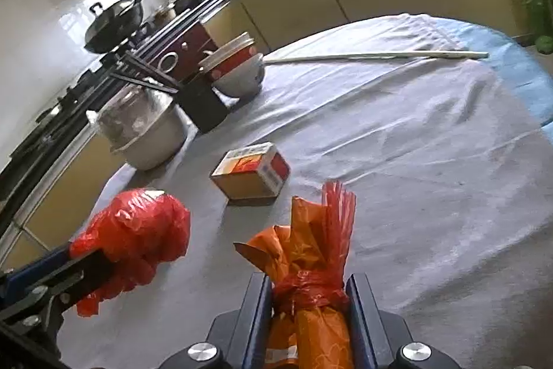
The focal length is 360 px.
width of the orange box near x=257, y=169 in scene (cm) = 6.4
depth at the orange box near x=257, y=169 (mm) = 403
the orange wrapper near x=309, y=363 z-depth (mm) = 88
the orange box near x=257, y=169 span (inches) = 3.7
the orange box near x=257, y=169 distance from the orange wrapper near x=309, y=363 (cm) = 32.6
